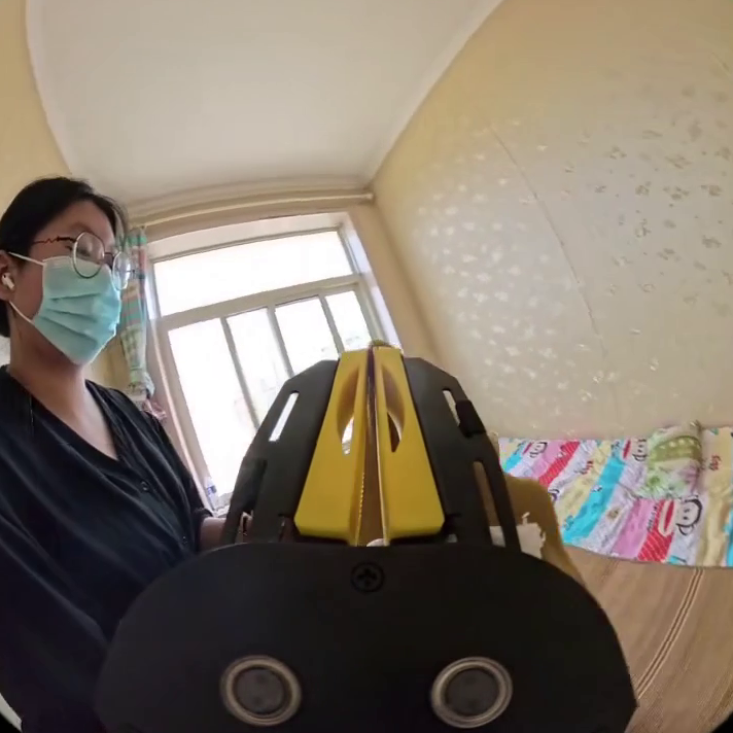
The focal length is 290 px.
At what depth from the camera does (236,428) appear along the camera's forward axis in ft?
6.475

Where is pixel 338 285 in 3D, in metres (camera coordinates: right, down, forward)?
(-0.248, -0.700, 2.446)

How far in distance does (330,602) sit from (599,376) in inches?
67.06

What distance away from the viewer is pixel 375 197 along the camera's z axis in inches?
95.33

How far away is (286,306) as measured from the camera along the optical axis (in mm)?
2283

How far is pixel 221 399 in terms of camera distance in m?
1.971

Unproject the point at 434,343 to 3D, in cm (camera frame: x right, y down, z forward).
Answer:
(57.5, -19.3, 238.5)

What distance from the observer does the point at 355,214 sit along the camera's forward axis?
2449 mm

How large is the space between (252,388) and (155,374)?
71.3 cm

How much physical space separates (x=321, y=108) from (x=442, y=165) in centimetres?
95.7

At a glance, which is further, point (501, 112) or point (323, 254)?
point (323, 254)

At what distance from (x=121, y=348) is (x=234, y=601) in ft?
6.917

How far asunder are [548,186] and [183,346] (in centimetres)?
253.6

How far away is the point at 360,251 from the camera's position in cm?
241.4

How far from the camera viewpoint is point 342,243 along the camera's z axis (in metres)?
2.588

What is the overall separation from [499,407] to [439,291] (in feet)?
3.214

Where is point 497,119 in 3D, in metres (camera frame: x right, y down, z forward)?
(0.737, -1.371, 1.158)

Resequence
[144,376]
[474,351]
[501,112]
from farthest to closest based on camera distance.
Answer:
[474,351]
[144,376]
[501,112]

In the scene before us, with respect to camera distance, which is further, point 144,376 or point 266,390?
point 266,390

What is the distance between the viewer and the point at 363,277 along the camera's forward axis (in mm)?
2485

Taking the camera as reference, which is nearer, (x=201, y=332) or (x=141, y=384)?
(x=141, y=384)

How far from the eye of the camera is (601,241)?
1002mm

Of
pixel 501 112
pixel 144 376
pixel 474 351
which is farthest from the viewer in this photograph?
pixel 474 351
